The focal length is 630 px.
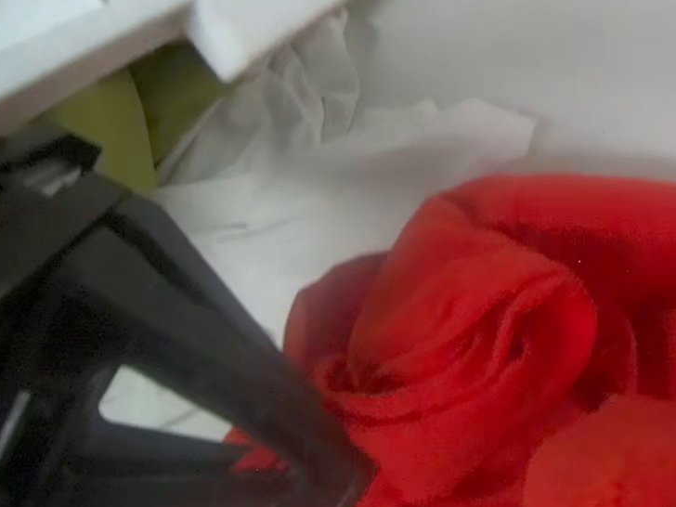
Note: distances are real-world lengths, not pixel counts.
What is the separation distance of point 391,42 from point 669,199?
0.907 ft

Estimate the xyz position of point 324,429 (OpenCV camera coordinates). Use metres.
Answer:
(-0.001, 0.038, 0.158)

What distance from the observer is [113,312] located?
133 mm

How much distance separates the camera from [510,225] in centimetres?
20.2

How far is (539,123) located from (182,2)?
24.3 centimetres

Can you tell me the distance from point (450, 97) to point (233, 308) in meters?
0.245

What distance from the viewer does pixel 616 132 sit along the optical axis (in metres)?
0.291

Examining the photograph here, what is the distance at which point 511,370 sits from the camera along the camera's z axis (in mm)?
151

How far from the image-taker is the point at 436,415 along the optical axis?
153 mm

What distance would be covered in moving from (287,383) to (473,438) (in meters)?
0.044

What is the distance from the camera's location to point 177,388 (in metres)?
0.143

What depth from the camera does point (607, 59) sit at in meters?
0.314

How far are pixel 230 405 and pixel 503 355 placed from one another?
0.199 ft

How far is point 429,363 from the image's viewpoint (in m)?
0.163

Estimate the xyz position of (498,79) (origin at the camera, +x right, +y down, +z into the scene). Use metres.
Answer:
(0.092, -0.095, 0.354)

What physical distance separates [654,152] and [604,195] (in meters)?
0.110

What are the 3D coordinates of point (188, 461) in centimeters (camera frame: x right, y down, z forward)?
(-3.1, 4.5, 17.0)

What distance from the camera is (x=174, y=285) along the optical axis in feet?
0.522

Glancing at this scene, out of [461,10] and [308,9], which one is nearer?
[308,9]
